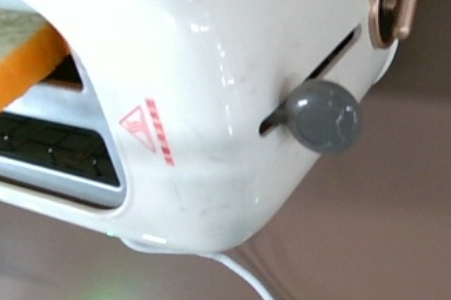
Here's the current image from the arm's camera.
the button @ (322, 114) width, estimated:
2.3 cm
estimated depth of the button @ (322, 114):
15.1 cm
